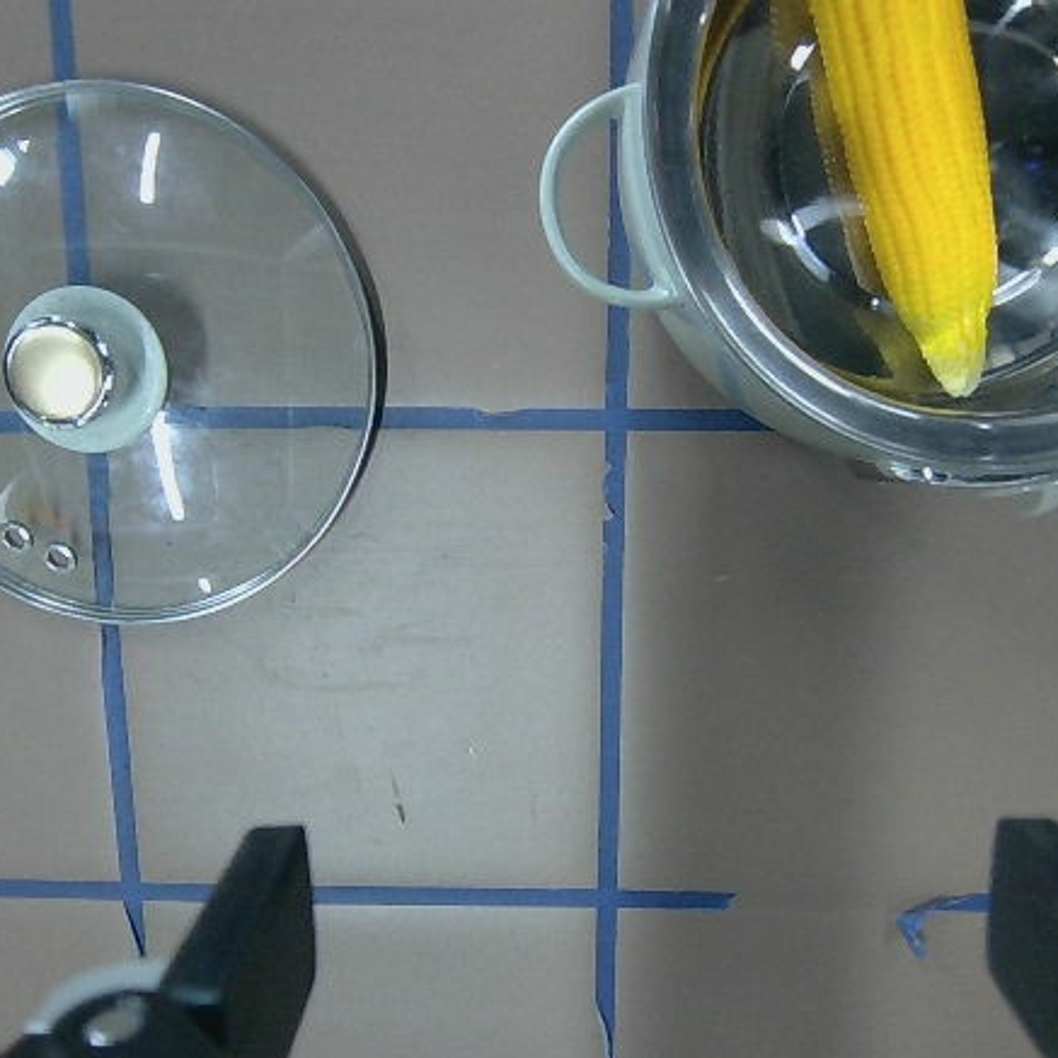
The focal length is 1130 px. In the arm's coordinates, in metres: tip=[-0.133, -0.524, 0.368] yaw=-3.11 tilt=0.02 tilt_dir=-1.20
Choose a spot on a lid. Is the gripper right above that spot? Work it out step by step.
Lid: at (115, 325)
Where the gripper would land: (615, 510)
Gap right in the image ~ -0.207 m
Gap up in the image ~ 0.086 m
Image right, in the arm's axes = (cos(yaw), sin(yaw)) = (cos(-3.11), sin(-3.11)) = (-1.000, -0.032)
Image up, in the arm's axes = (-sin(yaw), cos(yaw)) = (0.032, -1.000)
Move = gap right * image right + gap up * image up = -0.207 * (-1.000, -0.032) + 0.086 * (0.032, -1.000) = (0.210, -0.079) m
New position = tip + move = (-0.133, -0.524) + (0.210, -0.079) = (0.077, -0.603) m
Length of the move = sqrt(0.210**2 + (-0.079)**2) = 0.224 m
Lined up (within 0.02 m)? 0.224 >= 0.02, so no
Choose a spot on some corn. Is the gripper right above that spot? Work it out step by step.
Corn: at (899, 61)
Where the gripper would land: (615, 510)
Gap right in the image ~ 0.097 m
Gap up in the image ~ 0.168 m
Image right, in the arm's axes = (cos(yaw), sin(yaw)) = (cos(-3.11), sin(-3.11)) = (-1.000, -0.032)
Image up, in the arm's axes = (-sin(yaw), cos(yaw)) = (0.032, -1.000)
Move = gap right * image right + gap up * image up = 0.097 * (-1.000, -0.032) + 0.168 * (0.032, -1.000) = (-0.092, -0.171) m
New position = tip + move = (-0.133, -0.524) + (-0.092, -0.171) = (-0.225, -0.695) m
Length of the move = sqrt((-0.092)**2 + (-0.171)**2) = 0.194 m
Lined up (within 0.02 m)? 0.194 >= 0.02, so no
